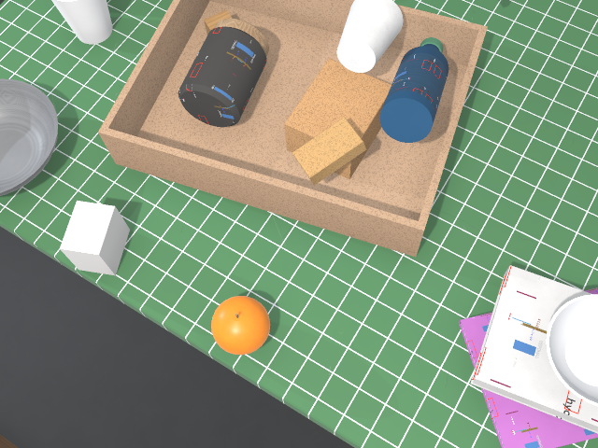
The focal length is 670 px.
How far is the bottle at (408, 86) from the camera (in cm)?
74.9
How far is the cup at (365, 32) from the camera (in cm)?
84.1
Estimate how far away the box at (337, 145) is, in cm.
76.3
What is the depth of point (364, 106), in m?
0.815
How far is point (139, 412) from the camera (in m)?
1.563
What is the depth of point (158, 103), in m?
0.904
